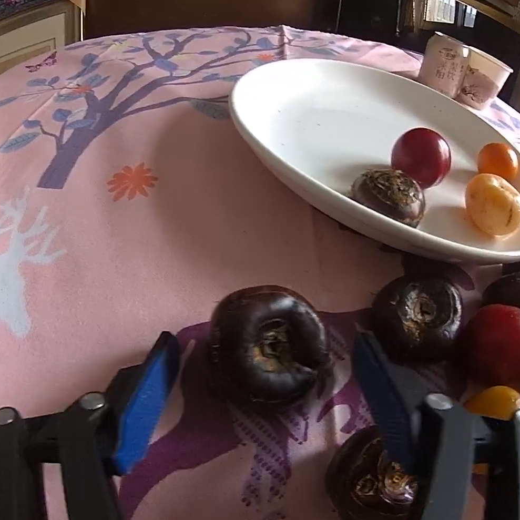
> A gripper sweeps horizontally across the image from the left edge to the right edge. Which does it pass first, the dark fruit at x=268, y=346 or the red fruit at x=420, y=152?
the dark fruit
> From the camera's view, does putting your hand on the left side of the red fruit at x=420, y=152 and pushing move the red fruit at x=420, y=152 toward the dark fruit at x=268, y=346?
no
